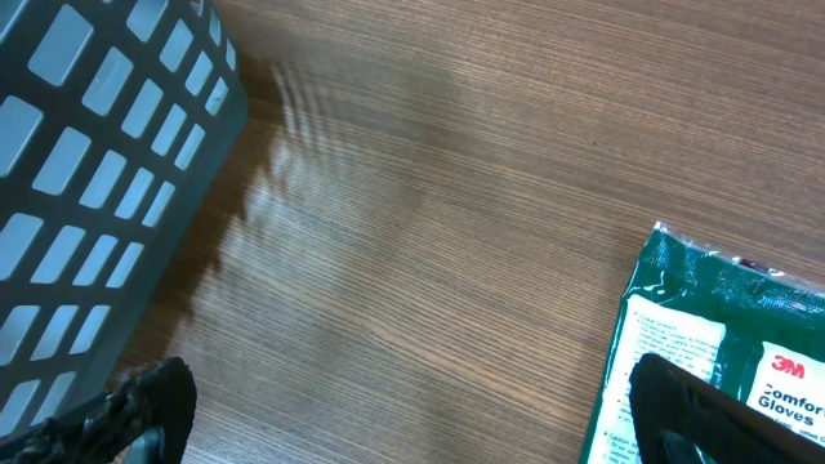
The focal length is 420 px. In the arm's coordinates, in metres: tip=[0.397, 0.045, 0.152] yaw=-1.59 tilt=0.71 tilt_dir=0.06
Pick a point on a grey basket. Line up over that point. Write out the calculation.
Grey basket: at (124, 97)
Where the gripper would land: (430, 356)
Error right in the image ≈ -0.130 m
Error up in the image ≈ 0.110 m
Image right, in the arm's axes = (cos(yaw), sin(yaw)) = (cos(-1.59), sin(-1.59)) = (-0.019, -1.000)
Image up, in the arm's axes = (-sin(yaw), cos(yaw)) = (1.000, -0.019)
Move = error right × image right + error up × image up = -0.130 × (-0.019, -1.000) + 0.110 × (1.000, -0.019) = (0.112, 0.128) m
Goal = tip + move = (0.397, 0.045) + (0.112, 0.128) = (0.509, 0.173) m
Length of the move = √(0.112² + 0.128²) = 0.170 m
Lined up before moving (within 0.02 m)? 0.170 ≥ 0.02, so no
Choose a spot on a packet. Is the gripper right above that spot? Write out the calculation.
Packet: at (717, 313)
Where the gripper would land: (430, 356)
Error right in the image ≈ 0.164 m
Error up in the image ≈ 0.026 m
Image right, in the arm's axes = (cos(yaw), sin(yaw)) = (cos(-1.59), sin(-1.59)) = (-0.019, -1.000)
Image up, in the arm's axes = (-sin(yaw), cos(yaw)) = (1.000, -0.019)
Move = error right × image right + error up × image up = 0.164 × (-0.019, -1.000) + 0.026 × (1.000, -0.019) = (0.023, -0.164) m
Goal = tip + move = (0.397, 0.045) + (0.023, -0.164) = (0.420, -0.119) m
Length of the move = √(0.023² + (-0.164)²) = 0.166 m
Lined up (within 0.02 m)? 0.166 ≥ 0.02, so no
